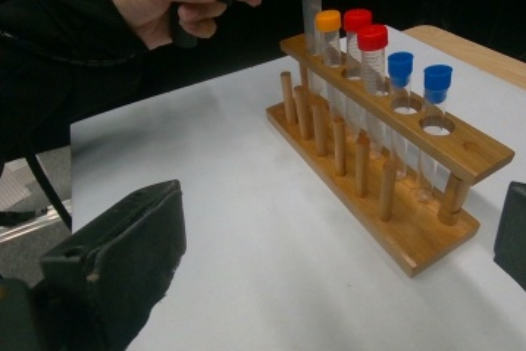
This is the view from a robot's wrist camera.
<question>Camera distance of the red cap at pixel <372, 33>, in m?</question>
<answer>That's 0.214 meters.</answer>
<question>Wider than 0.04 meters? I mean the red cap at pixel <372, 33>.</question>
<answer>No</answer>
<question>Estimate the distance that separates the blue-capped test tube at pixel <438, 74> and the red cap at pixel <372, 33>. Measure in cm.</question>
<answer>I'd say 5.5 centimeters.</answer>
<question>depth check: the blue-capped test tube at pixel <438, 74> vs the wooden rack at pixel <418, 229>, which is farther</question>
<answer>The wooden rack is further.</answer>
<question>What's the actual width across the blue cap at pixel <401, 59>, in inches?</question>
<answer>Just about 0.6 inches.</answer>
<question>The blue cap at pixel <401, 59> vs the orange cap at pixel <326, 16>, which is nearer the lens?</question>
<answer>The blue cap is closest.</answer>
